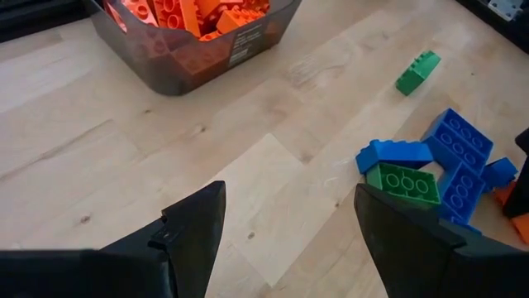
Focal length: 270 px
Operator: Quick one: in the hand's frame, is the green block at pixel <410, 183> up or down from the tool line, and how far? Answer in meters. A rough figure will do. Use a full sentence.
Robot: The up/down offset of the green block at pixel <410, 183> from the tool axis, in the gripper's own frame, is 0.06 m down.
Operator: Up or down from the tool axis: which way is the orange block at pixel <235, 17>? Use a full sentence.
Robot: In the tool frame, the vertical direction toward the orange block at pixel <235, 17> is up.
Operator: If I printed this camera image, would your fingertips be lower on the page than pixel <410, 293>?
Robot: Nope.
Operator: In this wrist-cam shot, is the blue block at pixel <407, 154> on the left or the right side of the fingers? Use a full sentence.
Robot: Relative to the gripper, the blue block at pixel <407, 154> is on the right.
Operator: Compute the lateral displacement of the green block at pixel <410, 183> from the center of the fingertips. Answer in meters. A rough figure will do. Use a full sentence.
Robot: The off-center distance of the green block at pixel <410, 183> from the gripper centerline is 0.13 m to the right.
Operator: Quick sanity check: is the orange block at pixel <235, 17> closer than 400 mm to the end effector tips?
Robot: Yep
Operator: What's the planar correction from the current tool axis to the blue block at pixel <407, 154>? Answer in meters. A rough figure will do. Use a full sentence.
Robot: The sideways and vertical offset from the gripper's axis to the blue block at pixel <407, 154> is 0.13 m to the right and 0.03 m down.
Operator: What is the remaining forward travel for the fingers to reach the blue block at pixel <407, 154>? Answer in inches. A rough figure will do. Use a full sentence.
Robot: The forward offset of the blue block at pixel <407, 154> from the gripper's fingertips along the gripper's pointing direction is 6 in.
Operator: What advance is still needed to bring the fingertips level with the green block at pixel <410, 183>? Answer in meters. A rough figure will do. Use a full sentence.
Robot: The forward distance from the fingertips along the gripper's pointing direction to the green block at pixel <410, 183> is 0.14 m.
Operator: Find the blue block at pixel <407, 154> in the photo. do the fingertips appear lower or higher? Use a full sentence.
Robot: In the photo, the fingertips appear lower than the blue block at pixel <407, 154>.
